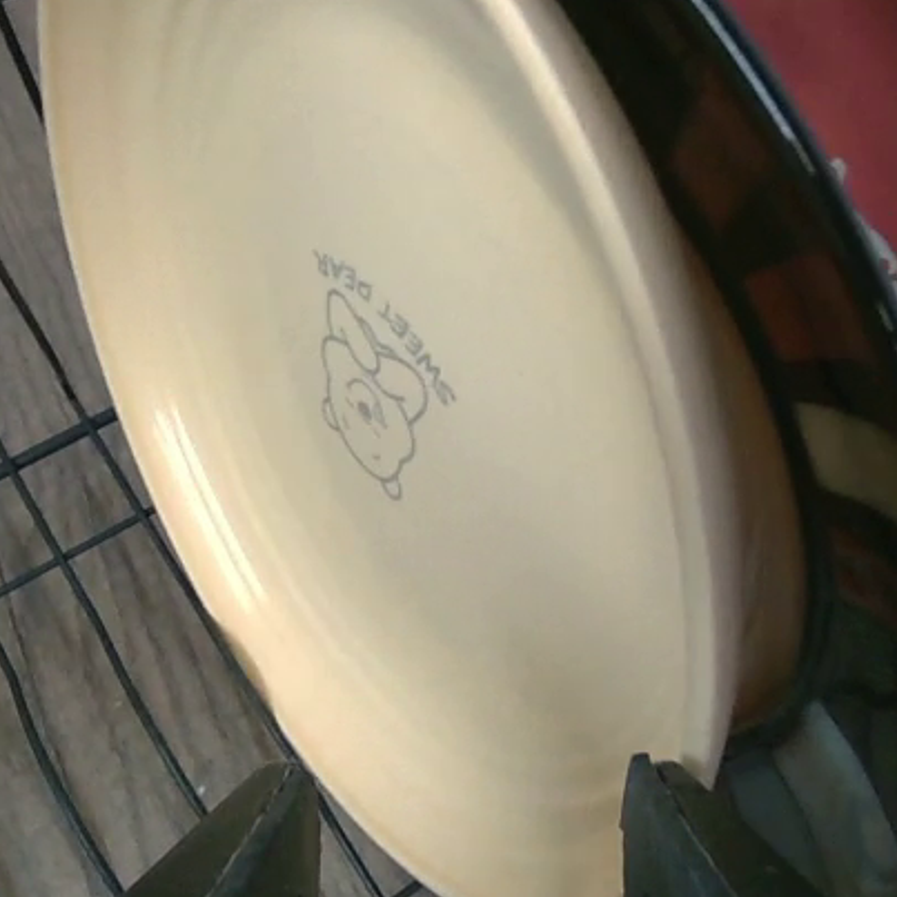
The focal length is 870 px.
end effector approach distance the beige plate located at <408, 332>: 3.1 inches.
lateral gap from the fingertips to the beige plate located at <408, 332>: 0.4 inches left.
